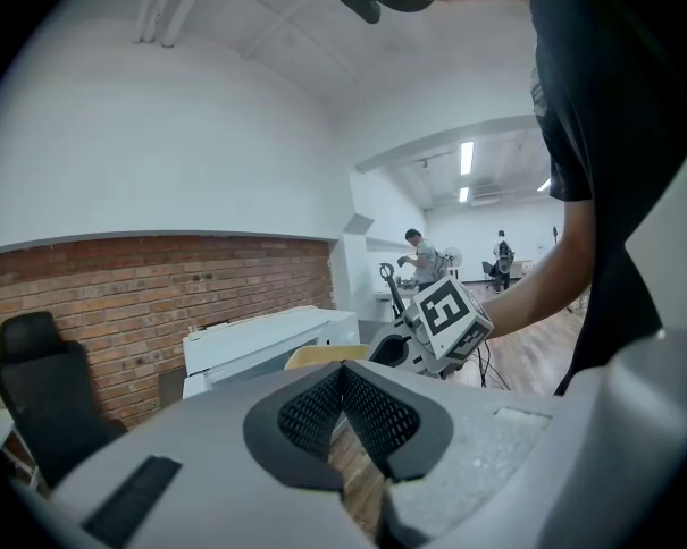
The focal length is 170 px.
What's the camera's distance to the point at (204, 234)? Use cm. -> I'd say 74.2 cm.
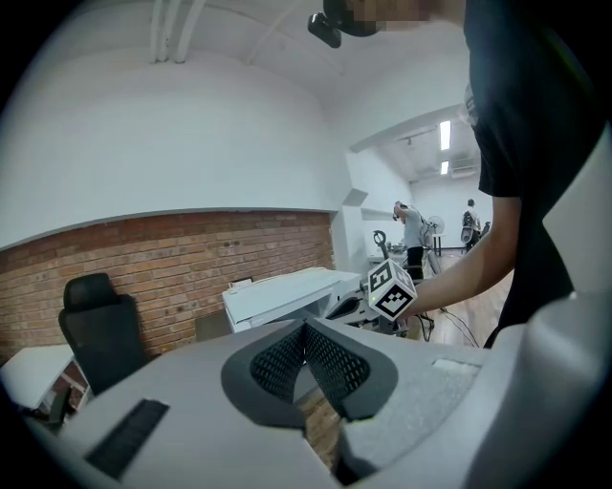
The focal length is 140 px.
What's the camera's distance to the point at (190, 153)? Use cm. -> I'd say 62.4 cm.
